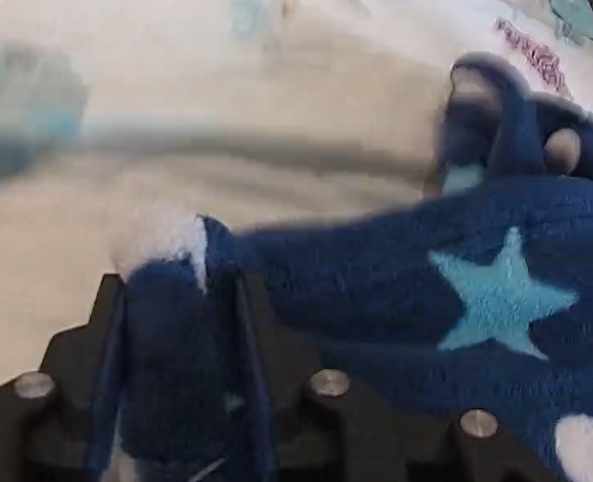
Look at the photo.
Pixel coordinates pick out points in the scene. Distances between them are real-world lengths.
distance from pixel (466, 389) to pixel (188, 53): 17 cm.
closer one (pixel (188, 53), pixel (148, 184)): Pixel (148, 184).
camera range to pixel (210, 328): 11 cm.
